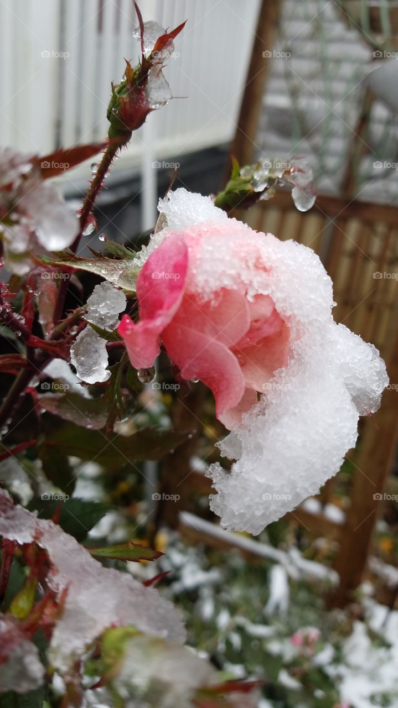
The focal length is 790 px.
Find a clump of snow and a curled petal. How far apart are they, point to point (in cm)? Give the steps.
Clump of snow: at (294, 389), depth ≈ 17.0 cm
Curled petal: at (156, 300), depth ≈ 16.3 cm
Difference across the image ≈ 3.5 cm
Depth difference = 17.0 - 16.3 = 0.7 cm
Straight-line distance = √(difference across the image² + depth difference²) = √(3.5² + 0.7²) = 3.6 cm
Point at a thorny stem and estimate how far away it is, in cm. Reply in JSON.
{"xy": [86, 216], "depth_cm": 20.7}
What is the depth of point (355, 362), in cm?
18.4
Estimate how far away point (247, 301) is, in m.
0.162
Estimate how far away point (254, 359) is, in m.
0.172
